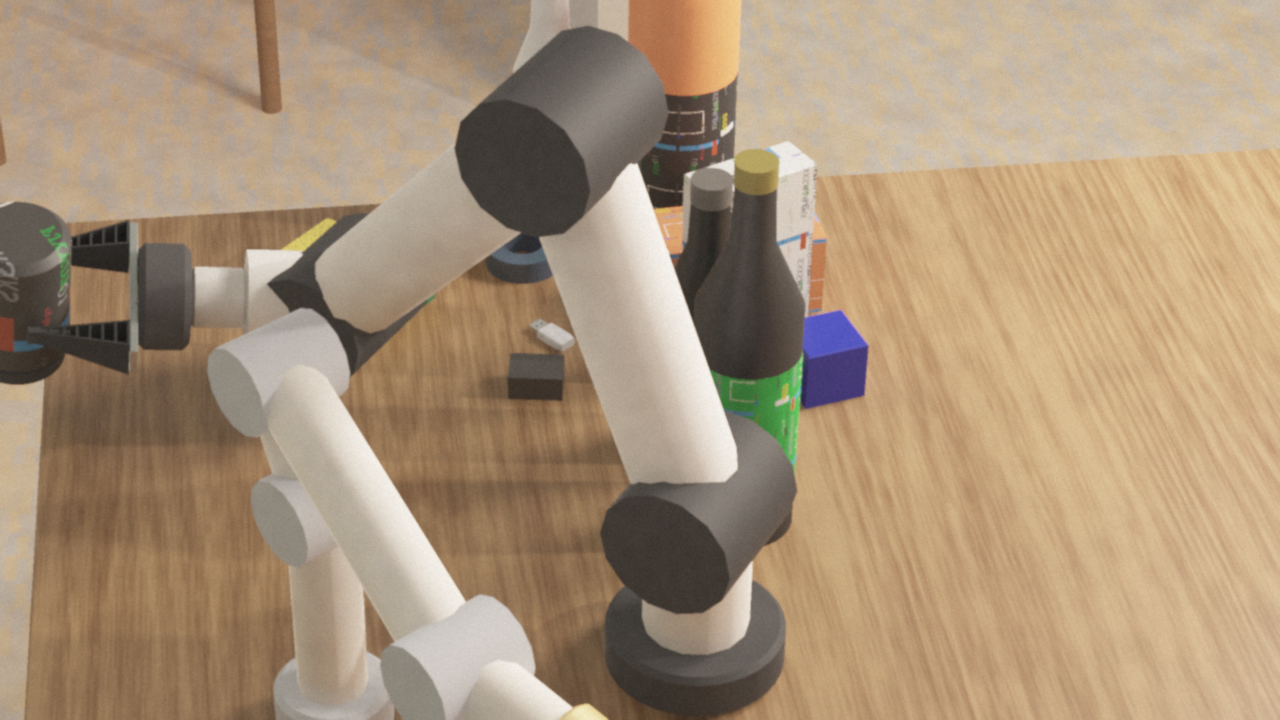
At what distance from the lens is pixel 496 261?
2205mm

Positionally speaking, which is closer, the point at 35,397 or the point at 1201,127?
the point at 35,397

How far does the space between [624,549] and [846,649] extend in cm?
19.9

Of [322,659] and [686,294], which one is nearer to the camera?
[322,659]

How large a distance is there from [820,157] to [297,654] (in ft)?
6.728

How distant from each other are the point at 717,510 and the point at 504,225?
228 millimetres

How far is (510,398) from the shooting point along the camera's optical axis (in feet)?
6.838

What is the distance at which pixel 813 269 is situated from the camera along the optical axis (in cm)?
215.8

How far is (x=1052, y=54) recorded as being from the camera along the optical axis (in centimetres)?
393.1

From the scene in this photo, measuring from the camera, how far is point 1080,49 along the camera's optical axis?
3.944 metres

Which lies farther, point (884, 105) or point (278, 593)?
point (884, 105)

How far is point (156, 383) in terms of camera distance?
6.868ft

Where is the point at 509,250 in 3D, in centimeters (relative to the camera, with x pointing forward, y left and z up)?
(224.0, 10.6, 8.9)

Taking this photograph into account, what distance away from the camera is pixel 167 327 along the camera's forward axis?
1974 mm

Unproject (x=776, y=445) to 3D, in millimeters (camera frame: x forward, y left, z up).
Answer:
(1782, -89, -56)

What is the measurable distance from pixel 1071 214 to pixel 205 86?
5.957 ft

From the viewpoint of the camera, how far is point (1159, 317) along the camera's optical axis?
86.06 inches

